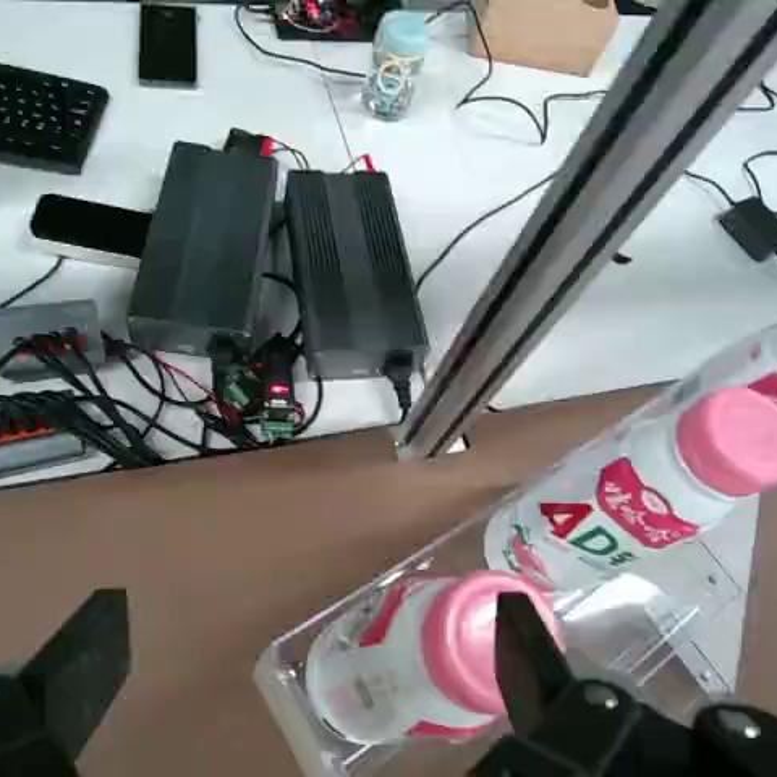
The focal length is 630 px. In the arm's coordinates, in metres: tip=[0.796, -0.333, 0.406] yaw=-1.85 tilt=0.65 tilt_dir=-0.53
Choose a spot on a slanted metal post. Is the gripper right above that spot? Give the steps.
Slanted metal post: pixel (591, 195)
Spot straight below the gripper: (253, 696)
Gap right in the picture ≈ 0.139 m
Gap up in the picture ≈ 0.212 m
Picture right, in the arm's axes = (cos(yaw), sin(yaw)) = (cos(-1.85), sin(-1.85)) = (-0.276, -0.961)
Picture up, in the arm's axes = (-sin(yaw), cos(yaw)) = (0.961, -0.276)
Move = gap right × picture right + gap up × picture up = 0.139 × (-0.276, -0.961) + 0.212 × (0.961, -0.276) = (0.165, -0.192) m
Goal = tip + move = (0.796, -0.333) + (0.165, -0.192) = (0.961, -0.525) m
Length of the move = √(0.165² + (-0.192)²) = 0.253 m
Lined up (within 0.02 m)? 0.253 ≥ 0.02, so no
